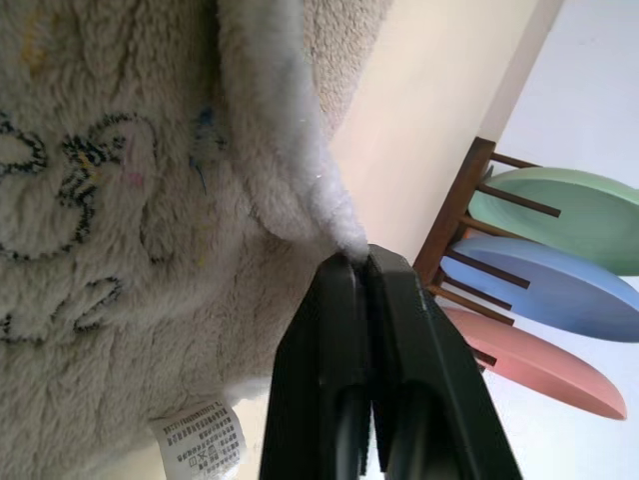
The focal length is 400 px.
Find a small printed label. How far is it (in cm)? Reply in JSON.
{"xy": [201, 436], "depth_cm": 9.9}
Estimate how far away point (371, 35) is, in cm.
10.1
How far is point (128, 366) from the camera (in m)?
0.078
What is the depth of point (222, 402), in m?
0.106
